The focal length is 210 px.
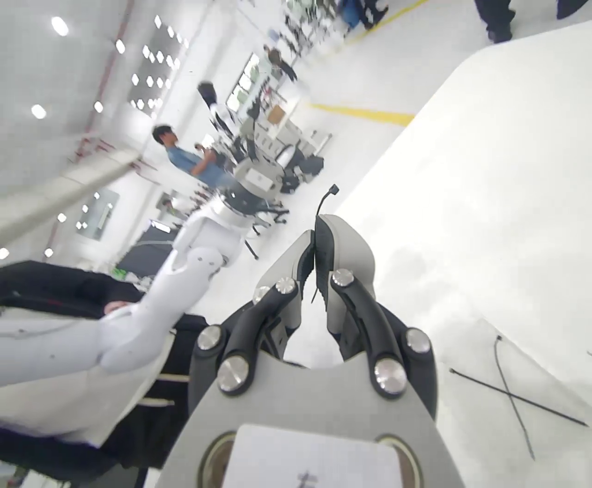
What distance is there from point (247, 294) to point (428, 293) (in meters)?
2.578

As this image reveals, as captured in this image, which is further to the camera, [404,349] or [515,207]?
[515,207]

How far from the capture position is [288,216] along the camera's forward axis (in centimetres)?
269.6

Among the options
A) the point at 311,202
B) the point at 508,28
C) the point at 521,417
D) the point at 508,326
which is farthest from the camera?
the point at 311,202

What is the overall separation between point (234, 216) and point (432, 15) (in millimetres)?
3222

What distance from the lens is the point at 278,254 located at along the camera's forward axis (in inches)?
94.21

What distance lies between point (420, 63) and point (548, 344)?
8.331 feet

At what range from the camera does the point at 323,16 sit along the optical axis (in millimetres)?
4638

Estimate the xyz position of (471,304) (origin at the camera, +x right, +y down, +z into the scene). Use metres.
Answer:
(0.200, 0.097, 0.261)

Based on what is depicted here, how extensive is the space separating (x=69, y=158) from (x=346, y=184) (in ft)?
24.254

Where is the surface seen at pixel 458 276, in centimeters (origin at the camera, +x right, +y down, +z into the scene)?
(20.1, 6.7, 28.7)

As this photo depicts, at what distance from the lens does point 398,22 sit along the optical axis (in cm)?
276.7

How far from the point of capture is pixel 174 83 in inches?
210.25

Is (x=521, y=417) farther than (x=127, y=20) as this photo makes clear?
No

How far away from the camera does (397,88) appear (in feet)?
6.748

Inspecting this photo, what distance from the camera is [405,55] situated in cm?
223.8

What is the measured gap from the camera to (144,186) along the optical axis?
229.06 inches

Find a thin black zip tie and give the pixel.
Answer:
(334, 190)
